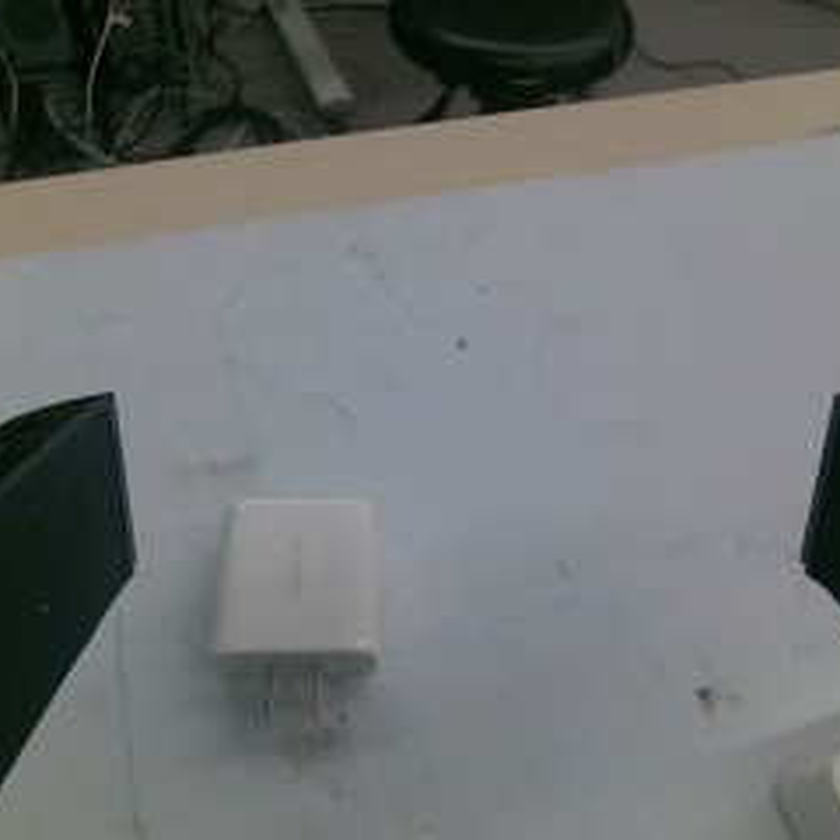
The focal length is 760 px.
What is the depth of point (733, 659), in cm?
24.0
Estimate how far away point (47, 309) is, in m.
0.309
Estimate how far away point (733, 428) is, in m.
0.293
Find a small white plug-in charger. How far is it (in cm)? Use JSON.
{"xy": [299, 589], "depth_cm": 21.7}
